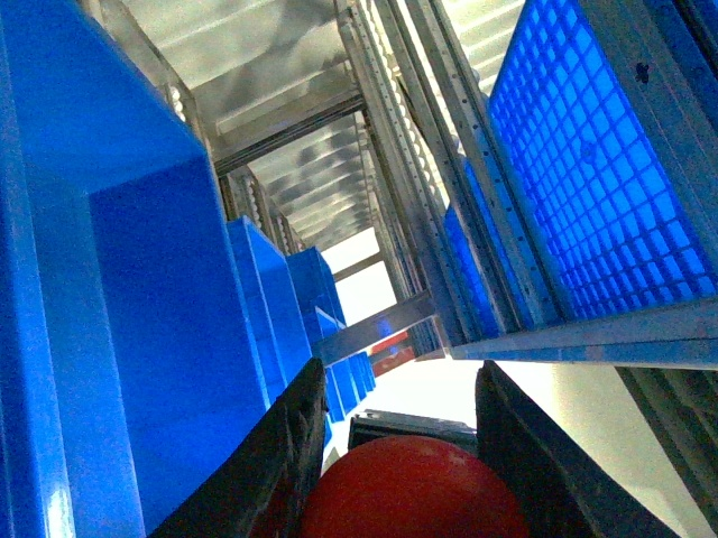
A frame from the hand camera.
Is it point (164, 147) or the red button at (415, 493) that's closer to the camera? The red button at (415, 493).
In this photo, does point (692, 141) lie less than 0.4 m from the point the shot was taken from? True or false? True.
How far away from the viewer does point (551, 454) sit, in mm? Approximately 68 mm.
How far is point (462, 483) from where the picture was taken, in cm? Approximately 7.1 cm.
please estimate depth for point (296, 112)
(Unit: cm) Approximately 130.8 cm.
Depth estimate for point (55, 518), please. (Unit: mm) Approximately 187 mm.
